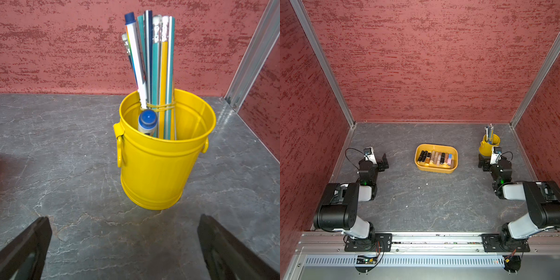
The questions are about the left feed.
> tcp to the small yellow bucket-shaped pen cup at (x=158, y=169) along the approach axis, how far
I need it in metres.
Approx. 0.061 metres.
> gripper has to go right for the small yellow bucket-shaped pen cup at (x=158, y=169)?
Yes.
